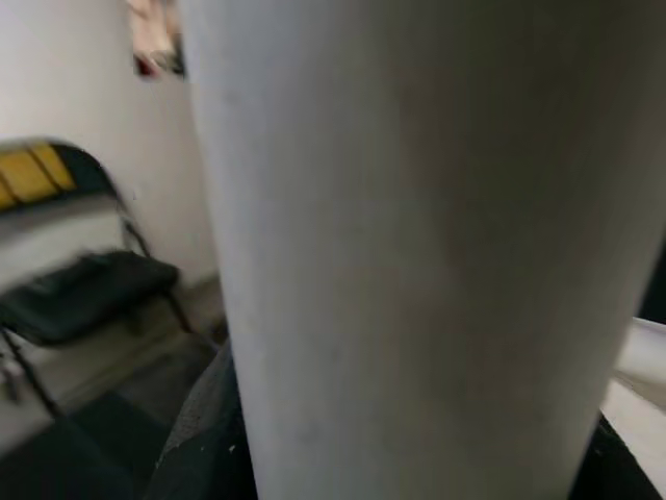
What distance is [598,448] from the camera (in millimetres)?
68

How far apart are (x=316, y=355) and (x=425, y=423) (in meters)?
0.020

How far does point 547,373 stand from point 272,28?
6.2cm

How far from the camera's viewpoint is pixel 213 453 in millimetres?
60

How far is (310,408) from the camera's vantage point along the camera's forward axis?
6.4 centimetres

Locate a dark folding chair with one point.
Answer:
(72,291)

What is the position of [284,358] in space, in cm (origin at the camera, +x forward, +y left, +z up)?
(6.4, 0.7, -1.7)

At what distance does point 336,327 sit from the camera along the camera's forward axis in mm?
61

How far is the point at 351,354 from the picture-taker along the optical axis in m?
0.061

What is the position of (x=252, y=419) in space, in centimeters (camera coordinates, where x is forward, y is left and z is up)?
(6.7, 1.3, -2.7)

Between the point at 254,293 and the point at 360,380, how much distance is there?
2.1 cm

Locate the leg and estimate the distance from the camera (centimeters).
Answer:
(417, 259), 5.7 centimeters

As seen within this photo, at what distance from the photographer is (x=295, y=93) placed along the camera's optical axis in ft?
0.181

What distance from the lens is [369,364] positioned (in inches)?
2.40

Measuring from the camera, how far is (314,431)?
65mm
